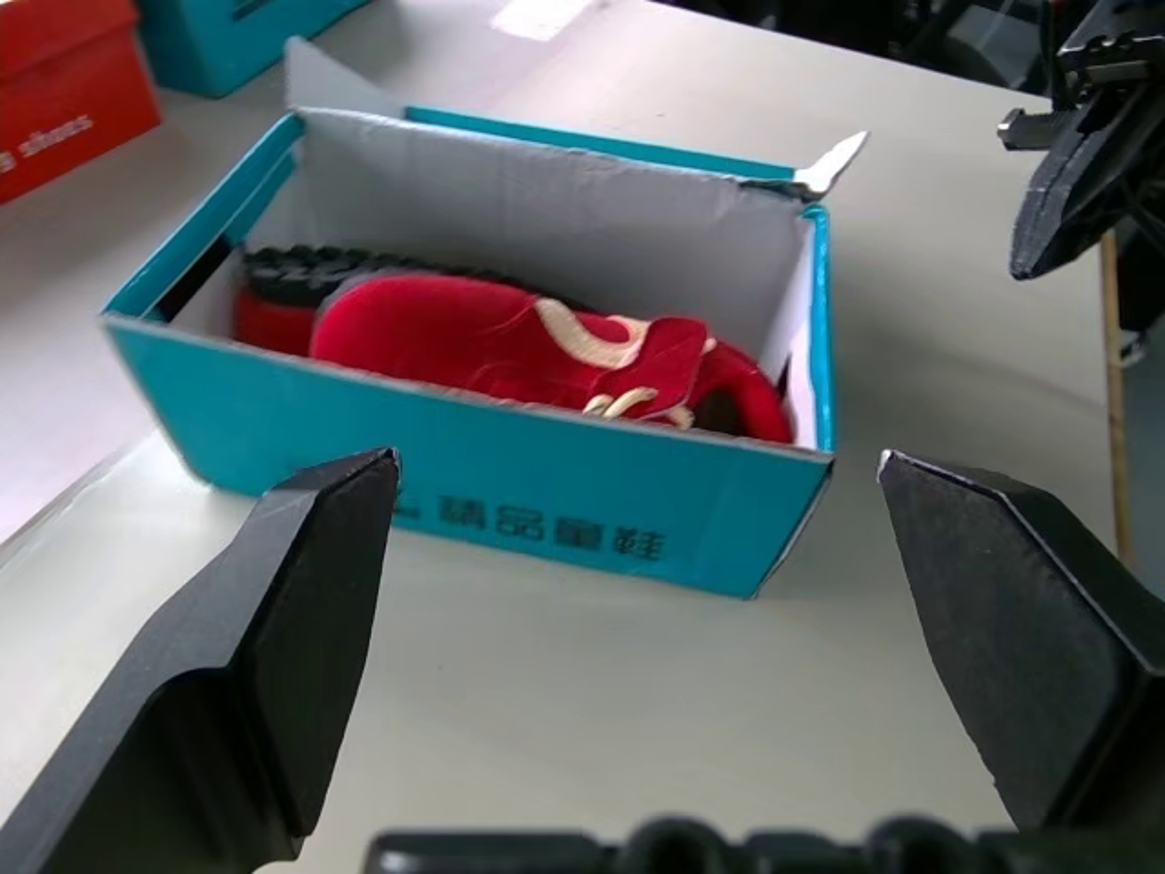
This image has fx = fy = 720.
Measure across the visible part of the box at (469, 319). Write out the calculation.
Physical size ≈ 21.7 cm
Edge pixels: (168, 241), (830, 412)
Apparent size = √((830 - 168)² + (412 - 241)²) = 684 px
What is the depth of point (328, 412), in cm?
22.1
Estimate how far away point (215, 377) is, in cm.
21.9
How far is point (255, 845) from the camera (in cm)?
6.7
